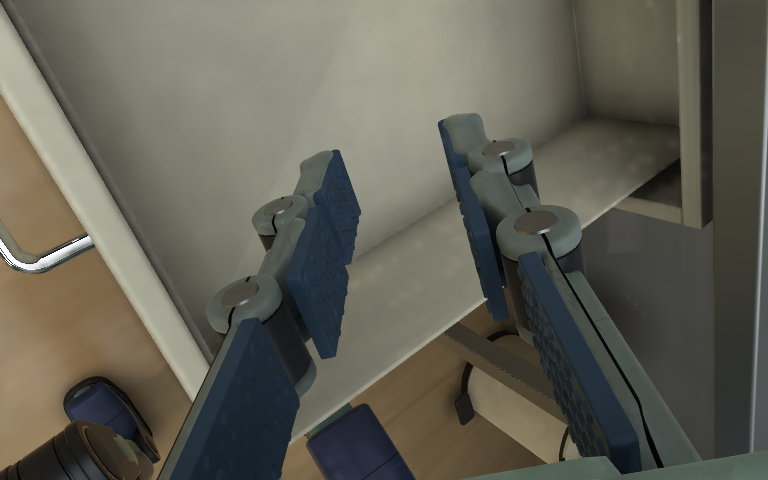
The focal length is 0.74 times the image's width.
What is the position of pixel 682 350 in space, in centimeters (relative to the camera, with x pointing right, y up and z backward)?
(79.8, -29.5, -153.1)

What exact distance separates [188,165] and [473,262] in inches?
9.18

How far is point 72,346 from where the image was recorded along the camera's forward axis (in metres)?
0.972

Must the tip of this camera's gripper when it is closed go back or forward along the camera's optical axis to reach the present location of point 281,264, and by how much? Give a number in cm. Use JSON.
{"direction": "back", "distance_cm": 3.9}

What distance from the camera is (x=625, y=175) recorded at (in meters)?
0.517

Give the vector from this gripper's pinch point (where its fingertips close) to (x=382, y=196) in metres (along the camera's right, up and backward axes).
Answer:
(-0.006, 0.027, -0.357)

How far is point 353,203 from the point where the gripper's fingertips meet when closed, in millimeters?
24

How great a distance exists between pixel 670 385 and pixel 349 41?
5.104 feet

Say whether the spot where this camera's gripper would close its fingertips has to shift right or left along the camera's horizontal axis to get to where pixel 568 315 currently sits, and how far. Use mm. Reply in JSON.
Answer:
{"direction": "right", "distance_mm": 24}

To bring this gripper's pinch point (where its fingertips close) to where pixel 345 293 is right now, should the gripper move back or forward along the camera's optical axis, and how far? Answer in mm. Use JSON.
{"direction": "back", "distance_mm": 18}

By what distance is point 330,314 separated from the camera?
13.5 cm

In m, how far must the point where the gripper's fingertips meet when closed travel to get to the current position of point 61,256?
0.234

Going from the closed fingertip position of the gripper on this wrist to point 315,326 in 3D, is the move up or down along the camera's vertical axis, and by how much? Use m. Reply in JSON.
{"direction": "down", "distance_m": 0.032}

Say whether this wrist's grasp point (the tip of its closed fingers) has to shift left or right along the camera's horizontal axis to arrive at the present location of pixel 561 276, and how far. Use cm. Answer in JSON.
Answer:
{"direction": "right", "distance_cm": 2.6}

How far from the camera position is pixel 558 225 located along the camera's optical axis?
0.352ft

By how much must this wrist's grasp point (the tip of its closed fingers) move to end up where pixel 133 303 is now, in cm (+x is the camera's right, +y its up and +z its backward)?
(-12.0, -4.2, -9.4)

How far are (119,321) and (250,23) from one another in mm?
754

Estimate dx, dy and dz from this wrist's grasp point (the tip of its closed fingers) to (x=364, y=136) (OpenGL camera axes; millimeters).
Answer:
(-21, 77, -329)

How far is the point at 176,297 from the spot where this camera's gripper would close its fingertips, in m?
0.169

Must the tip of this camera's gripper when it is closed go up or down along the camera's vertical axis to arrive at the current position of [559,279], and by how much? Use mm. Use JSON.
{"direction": "down", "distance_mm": 20}
